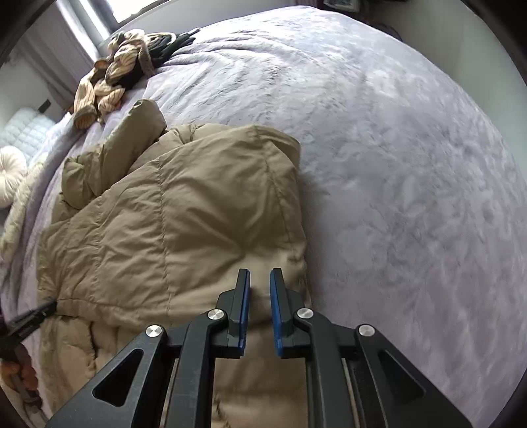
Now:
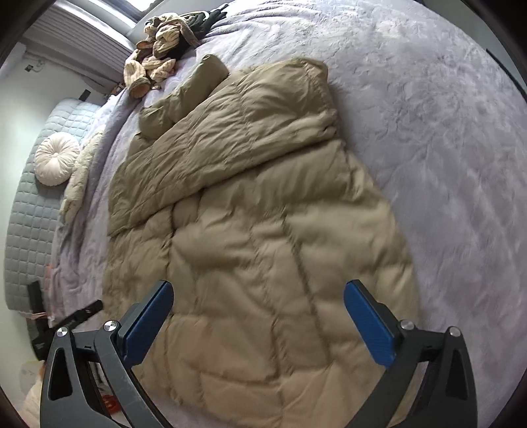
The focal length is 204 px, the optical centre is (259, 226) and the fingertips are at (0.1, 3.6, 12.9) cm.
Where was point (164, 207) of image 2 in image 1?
[83, 318]
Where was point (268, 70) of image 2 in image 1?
[208, 148]
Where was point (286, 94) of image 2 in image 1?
[228, 211]
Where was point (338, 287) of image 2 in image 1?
out of view
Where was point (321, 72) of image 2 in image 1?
[291, 168]
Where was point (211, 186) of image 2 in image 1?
[127, 330]
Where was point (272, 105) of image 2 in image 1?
[204, 230]
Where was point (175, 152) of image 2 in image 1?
[85, 256]
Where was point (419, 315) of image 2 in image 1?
out of view
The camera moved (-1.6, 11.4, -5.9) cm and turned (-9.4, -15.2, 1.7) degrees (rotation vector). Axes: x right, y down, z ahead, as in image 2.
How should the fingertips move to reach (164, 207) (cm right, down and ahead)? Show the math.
Match in image 1: (83, 318)
Lens distortion: too large to triangulate
Depth by eye ~ 27.0 cm
Right of the camera ~ -13.7 cm
Down from the camera ~ -2.8 cm
From the fingertips = (right, down, depth) - fingertips = (-13.7, -2.8, 27.0) - (0.1, 3.6, 12.9) = (-13.8, -6.4, 14.1) cm
Between the fingers? no
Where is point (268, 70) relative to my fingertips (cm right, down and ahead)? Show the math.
Match in image 1: (208, 148)
Lens distortion: too large to triangulate
Depth by eye ~ 20.9 cm
Right of the camera ~ 1.2 cm
Down from the camera ~ -20.3 cm
From the fingertips = (right, down, depth) - fingertips = (1.2, -20.3, 20.9) - (0.1, 3.6, 12.9) = (1.1, -23.9, 8.0) cm
Between the fingers? no
